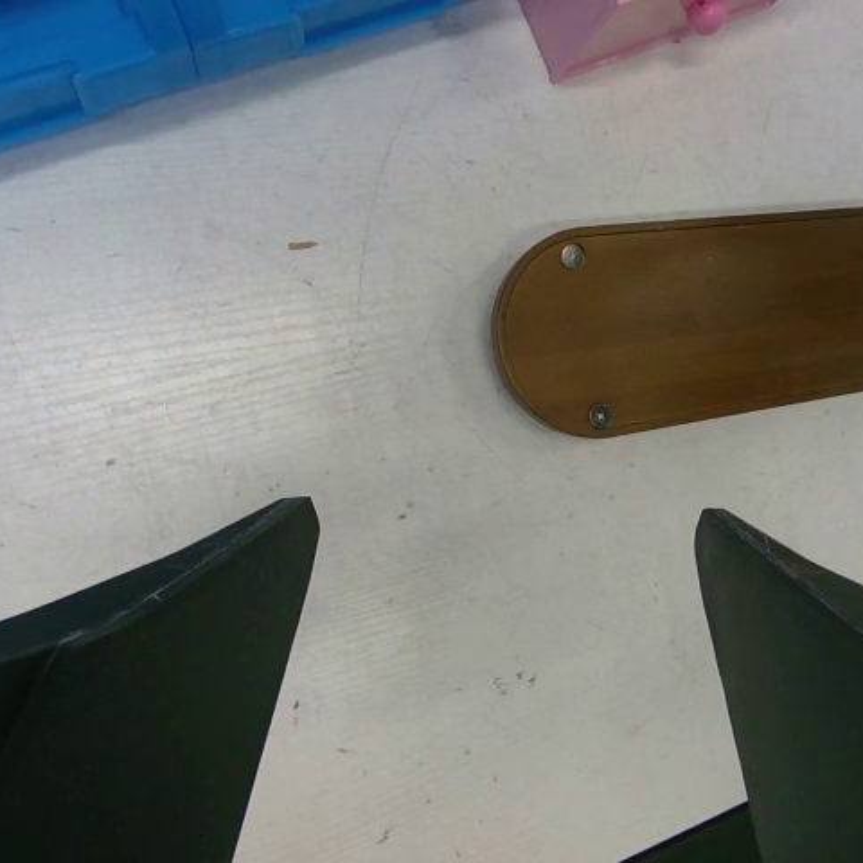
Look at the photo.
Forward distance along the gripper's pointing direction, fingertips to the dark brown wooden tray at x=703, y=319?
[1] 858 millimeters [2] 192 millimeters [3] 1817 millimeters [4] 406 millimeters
2
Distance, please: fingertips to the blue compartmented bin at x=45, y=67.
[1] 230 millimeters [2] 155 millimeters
1
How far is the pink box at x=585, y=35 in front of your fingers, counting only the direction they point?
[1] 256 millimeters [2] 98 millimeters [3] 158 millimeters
1
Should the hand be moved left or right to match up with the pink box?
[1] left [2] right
2
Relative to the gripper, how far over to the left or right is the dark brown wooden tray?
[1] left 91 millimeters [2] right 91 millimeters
2
